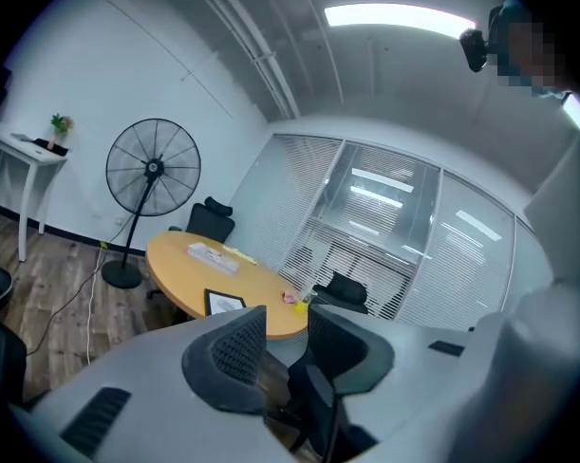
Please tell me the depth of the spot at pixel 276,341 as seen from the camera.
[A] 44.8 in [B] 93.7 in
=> A
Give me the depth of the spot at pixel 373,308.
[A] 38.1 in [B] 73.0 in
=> A
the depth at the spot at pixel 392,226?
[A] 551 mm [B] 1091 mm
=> B
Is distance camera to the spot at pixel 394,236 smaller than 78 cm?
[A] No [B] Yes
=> A
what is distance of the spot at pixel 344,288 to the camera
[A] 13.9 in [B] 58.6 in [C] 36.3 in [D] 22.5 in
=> C
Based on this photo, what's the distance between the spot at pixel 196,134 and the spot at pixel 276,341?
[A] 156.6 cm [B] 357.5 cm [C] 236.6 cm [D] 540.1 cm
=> C
